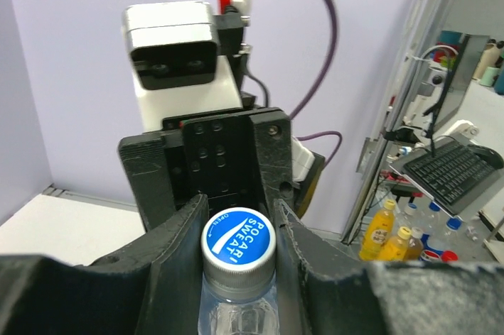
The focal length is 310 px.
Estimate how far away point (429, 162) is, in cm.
72.2
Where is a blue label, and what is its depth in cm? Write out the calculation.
Pixel: (237, 235)
Edges: (207, 237), (269, 237)
Size in the image = 269 - 207 = 62 px
Real size ≈ 2.4 cm
Depth = focal length × real size / size in the image = 310 × 2.4 / 62 = 12.0 cm
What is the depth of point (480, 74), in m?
3.091
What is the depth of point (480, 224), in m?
2.503
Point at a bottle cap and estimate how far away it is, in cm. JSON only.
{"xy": [403, 231], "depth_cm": 77.9}
